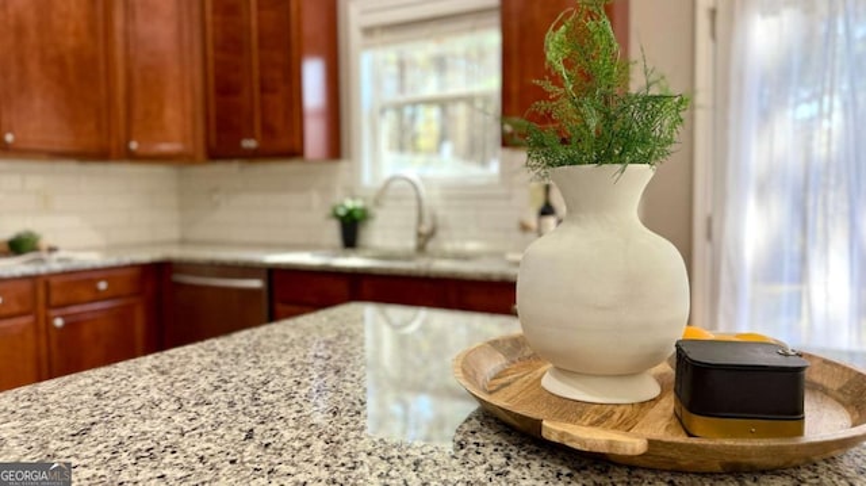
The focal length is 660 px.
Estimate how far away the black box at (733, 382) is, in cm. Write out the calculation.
Edges: (673, 388), (804, 388)
Physical size ≈ 13.3 cm
Apparent size = 804 - 673 = 131 px
Depth = focal length × physical size / apparent size = 660 × 13.3 / 131 = 67.0 cm
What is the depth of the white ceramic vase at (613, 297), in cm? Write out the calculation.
Edges: (602, 165), (602, 403)
Physical size ≈ 29.6 cm
Apparent size = 403 - 165 = 238 px
Depth = focal length × physical size / apparent size = 660 × 29.6 / 238 = 82.1 cm
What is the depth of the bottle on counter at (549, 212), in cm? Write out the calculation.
Edges: (546, 183), (545, 233)
Physical size ≈ 22.4 cm
Apparent size = √((546 - 545)² + (233 - 183)²) = 50 px
Depth = focal length × physical size / apparent size = 660 × 22.4 / 50 = 295.7 cm
